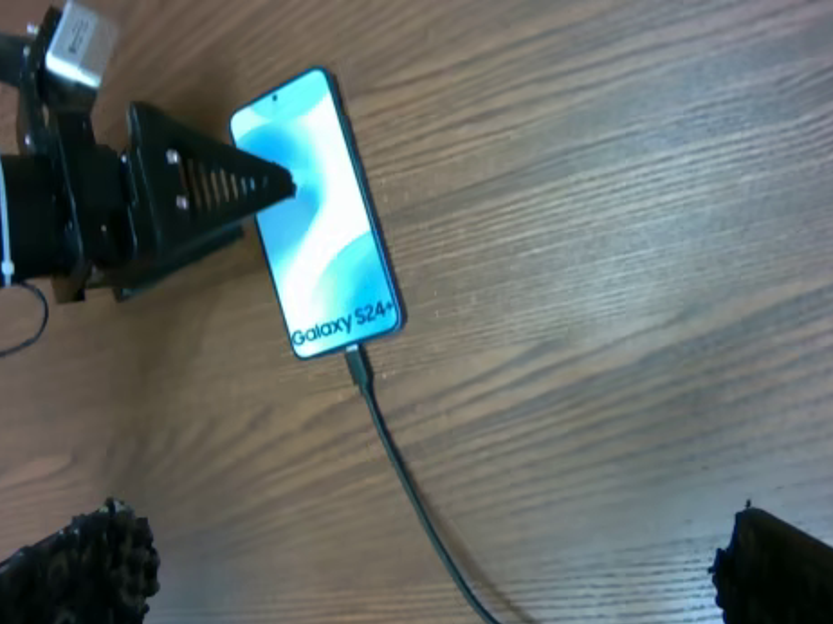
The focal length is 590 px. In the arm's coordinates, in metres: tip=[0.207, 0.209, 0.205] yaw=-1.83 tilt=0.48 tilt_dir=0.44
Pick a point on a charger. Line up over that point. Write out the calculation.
Charger: at (399, 471)
Where the gripper would land: (586, 364)
Offset right in the picture ≈ -0.104 m
Offset up in the picture ≈ -0.067 m
Picture right, in the arm's axes = (cos(yaw), sin(yaw)) = (cos(-1.83), sin(-1.83)) = (-0.256, -0.967)
Picture up, in the arm's axes = (-sin(yaw), cos(yaw)) = (0.967, -0.256)
Move = offset right × picture right + offset up × picture up = -0.104 × (-0.256, -0.967) + (-0.067) × (0.967, -0.256) = (-0.038, 0.118) m
Goal = tip + move = (0.207, 0.209) + (-0.038, 0.118) = (0.169, 0.327) m
Distance to move = √((-0.038)² + 0.118²) = 0.124 m
Lined up already (within 0.02 m)? 0.124 ≥ 0.02, so no
